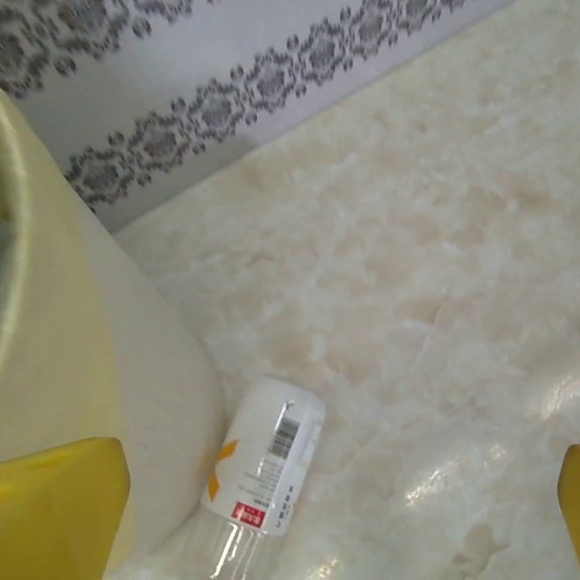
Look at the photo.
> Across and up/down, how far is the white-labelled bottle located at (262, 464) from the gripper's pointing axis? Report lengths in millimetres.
56mm to the left; 184mm down.
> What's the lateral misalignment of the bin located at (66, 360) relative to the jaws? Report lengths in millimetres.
86mm to the left.
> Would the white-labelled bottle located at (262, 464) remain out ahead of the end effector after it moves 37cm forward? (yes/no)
No.
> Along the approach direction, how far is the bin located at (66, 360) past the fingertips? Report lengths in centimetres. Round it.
Roughly 5cm.
